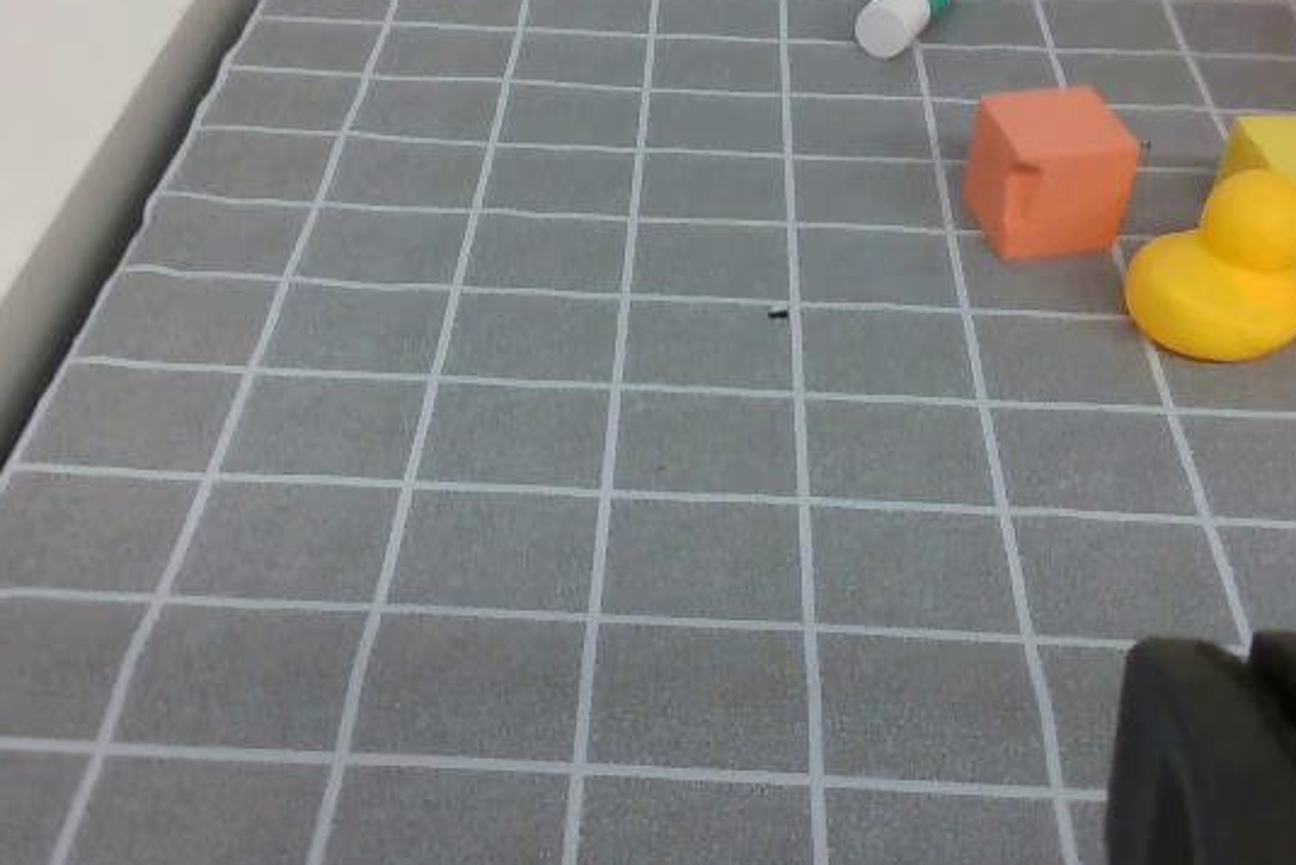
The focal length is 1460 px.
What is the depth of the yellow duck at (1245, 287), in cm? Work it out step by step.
Real size ≈ 4.1 cm
Endpoints: (1196, 228), (1289, 340)
Apparent size = sqrt((1289 - 1196)^2 + (340 - 228)^2) = 146 px
Depth = focal length * real size / apparent size = 1460 * 4.1 / 146 = 41.0 cm
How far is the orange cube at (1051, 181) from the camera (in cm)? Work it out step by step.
Real size ≈ 5.3 cm
Endpoints: (1051, 90), (1051, 255)
Apparent size = 255 - 90 = 165 px
Depth = focal length * real size / apparent size = 1460 * 5.3 / 165 = 46.9 cm
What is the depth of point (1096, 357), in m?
0.427
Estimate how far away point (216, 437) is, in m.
0.398
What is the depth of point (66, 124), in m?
0.502
